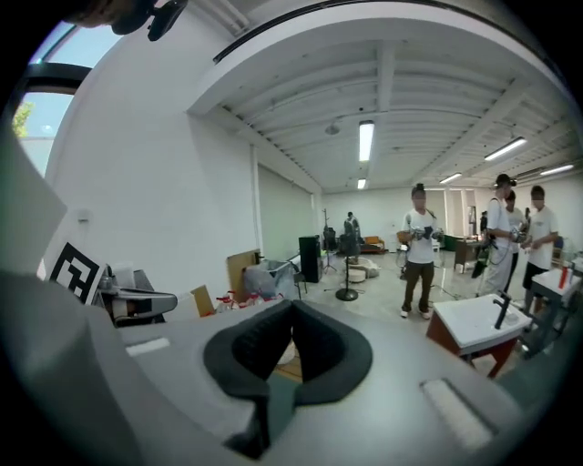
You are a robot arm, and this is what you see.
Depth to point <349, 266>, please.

around 3.094 metres

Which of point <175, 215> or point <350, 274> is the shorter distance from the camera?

point <175, 215>

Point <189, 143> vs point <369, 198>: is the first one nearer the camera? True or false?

true

